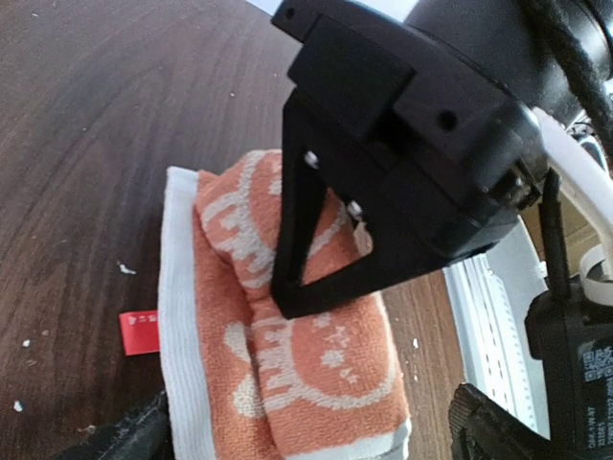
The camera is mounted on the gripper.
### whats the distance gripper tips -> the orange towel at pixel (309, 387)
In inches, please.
Approx. 0.3in

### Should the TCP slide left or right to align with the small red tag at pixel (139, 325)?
Left

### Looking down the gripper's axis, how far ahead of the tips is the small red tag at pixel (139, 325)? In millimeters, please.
Approx. 18mm

